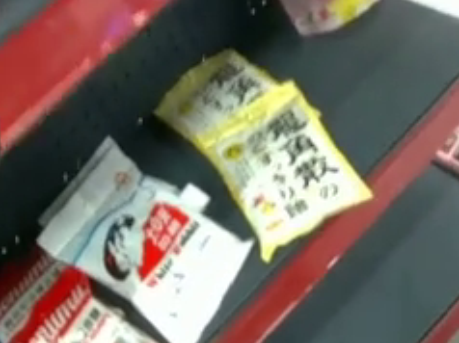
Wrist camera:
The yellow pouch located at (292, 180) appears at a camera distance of 69.4 centimetres.
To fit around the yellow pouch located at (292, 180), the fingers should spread 12.6 centimetres.
